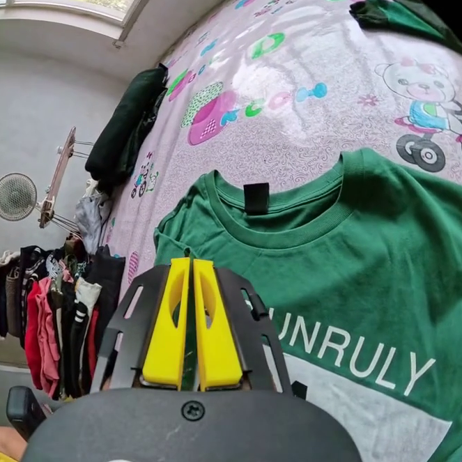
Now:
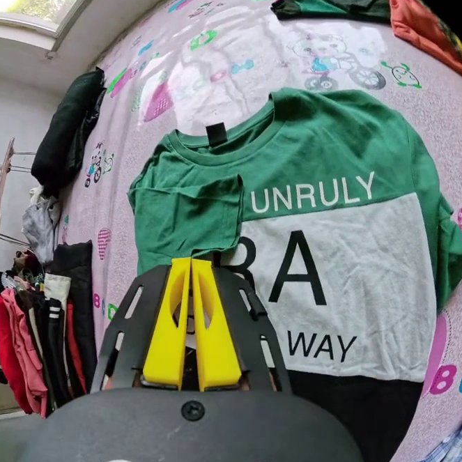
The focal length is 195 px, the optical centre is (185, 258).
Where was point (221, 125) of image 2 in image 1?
[264, 185]
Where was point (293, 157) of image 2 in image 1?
[343, 284]
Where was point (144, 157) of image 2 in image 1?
[180, 192]
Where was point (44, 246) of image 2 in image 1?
[91, 238]
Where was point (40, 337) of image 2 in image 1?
[62, 334]
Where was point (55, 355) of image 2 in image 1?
[72, 353]
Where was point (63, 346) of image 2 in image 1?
[82, 346]
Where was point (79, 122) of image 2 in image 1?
[135, 123]
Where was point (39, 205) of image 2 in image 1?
[92, 198]
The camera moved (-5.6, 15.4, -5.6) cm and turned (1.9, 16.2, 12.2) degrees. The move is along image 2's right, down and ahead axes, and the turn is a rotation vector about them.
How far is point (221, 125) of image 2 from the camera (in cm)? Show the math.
Same point in image 1: (264, 185)
Lens distortion: too large to triangulate
Depth ≈ 32.5 cm
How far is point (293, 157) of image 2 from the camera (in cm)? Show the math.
Same point in image 1: (343, 284)
Lens distortion: too large to triangulate
Depth ≈ 24.7 cm
